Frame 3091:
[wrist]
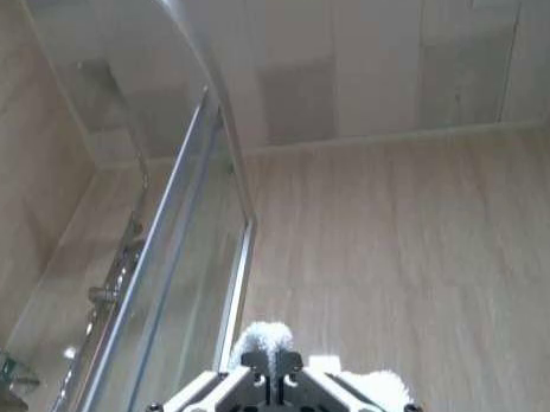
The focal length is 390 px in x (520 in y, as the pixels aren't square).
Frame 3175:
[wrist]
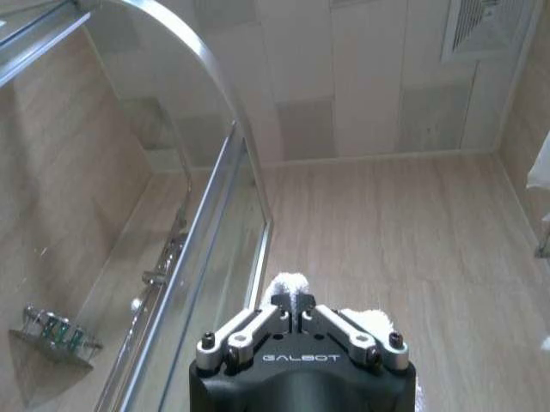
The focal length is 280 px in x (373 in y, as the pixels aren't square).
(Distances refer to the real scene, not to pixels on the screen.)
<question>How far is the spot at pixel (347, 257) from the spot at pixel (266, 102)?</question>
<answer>0.70 meters</answer>
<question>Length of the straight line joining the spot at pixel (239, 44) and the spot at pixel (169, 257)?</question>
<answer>0.83 meters</answer>
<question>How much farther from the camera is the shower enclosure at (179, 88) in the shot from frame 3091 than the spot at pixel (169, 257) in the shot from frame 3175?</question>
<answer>0.21 meters</answer>
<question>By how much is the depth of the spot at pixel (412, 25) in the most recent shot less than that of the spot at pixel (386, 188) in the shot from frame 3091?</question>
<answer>0.33 meters</answer>
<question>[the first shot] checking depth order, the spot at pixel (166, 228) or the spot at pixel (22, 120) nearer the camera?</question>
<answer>The spot at pixel (166, 228)</answer>
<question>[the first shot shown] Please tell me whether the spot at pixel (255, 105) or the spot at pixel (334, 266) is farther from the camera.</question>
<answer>The spot at pixel (255, 105)</answer>
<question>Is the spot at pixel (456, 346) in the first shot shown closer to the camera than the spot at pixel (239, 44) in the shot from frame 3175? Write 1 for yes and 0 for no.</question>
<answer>1</answer>
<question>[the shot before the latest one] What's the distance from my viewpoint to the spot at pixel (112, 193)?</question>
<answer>1.71 meters</answer>
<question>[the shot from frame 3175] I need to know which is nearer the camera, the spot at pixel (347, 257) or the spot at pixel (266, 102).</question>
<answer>The spot at pixel (347, 257)</answer>
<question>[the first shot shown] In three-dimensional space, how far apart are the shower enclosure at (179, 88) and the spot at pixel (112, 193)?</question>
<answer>0.49 meters</answer>
